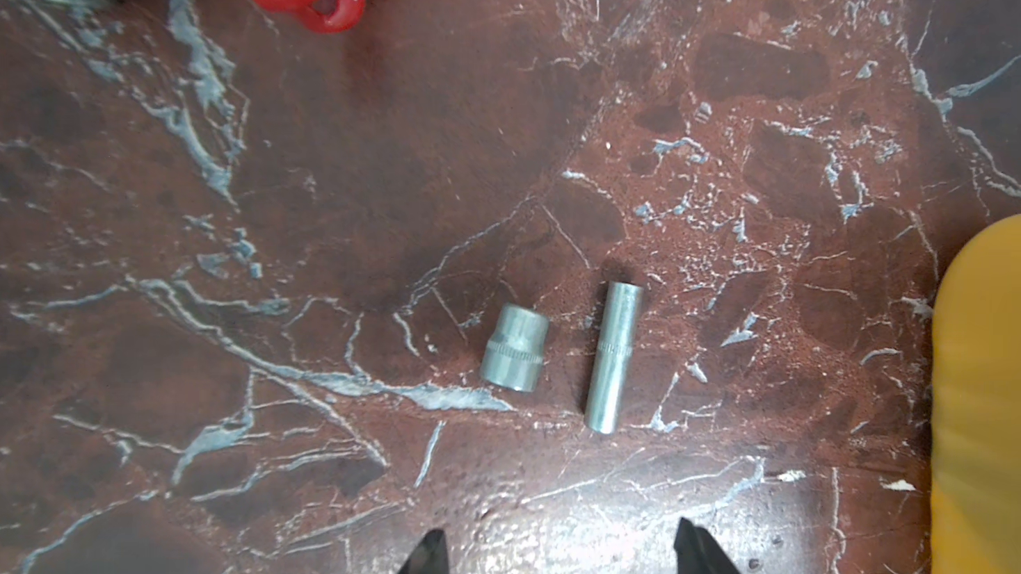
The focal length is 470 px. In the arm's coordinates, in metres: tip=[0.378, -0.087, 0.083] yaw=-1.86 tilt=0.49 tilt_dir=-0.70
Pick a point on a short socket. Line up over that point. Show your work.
Short socket: at (512, 358)
Going straight down, the gripper lands at: (525, 438)
Offset right in the picture ≈ -0.005 m
Offset up in the picture ≈ 0.029 m
Picture right, in the arm's axes = (cos(yaw), sin(yaw)) = (cos(-1.86), sin(-1.86)) = (-0.285, -0.958)
Picture up, in the arm's axes = (-sin(yaw), cos(yaw)) = (0.958, -0.285)
Move = offset right × picture right + offset up × picture up = -0.005 × (-0.285, -0.958) + 0.029 × (0.958, -0.285) = (0.029, -0.003) m
Goal = tip + move = (0.378, -0.087) + (0.029, -0.003) = (0.407, -0.090) m
Length of the move = √(0.029² + (-0.003)²) = 0.029 m
Lined up to begin with (within 0.02 m)? 0.029 ≥ 0.02, so no
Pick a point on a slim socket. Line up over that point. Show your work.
Slim socket: at (624, 294)
Going straight down, the gripper lands at: (525, 438)
Offset right in the picture ≈ 0.031 m
Offset up in the picture ≈ 0.046 m
Picture right, in the arm's axes = (cos(yaw), sin(yaw)) = (cos(-1.86), sin(-1.86)) = (-0.285, -0.958)
Picture up, in the arm's axes = (-sin(yaw), cos(yaw)) = (0.958, -0.285)
Move = offset right × picture right + offset up × picture up = 0.031 × (-0.285, -0.958) + 0.046 × (0.958, -0.285) = (0.035, -0.043) m
Goal = tip + move = (0.378, -0.087) + (0.035, -0.043) = (0.413, -0.130) m
Length of the move = √(0.035² + (-0.043)²) = 0.055 m
Lined up to begin with (within 0.02 m)? 0.055 ≥ 0.02, so no
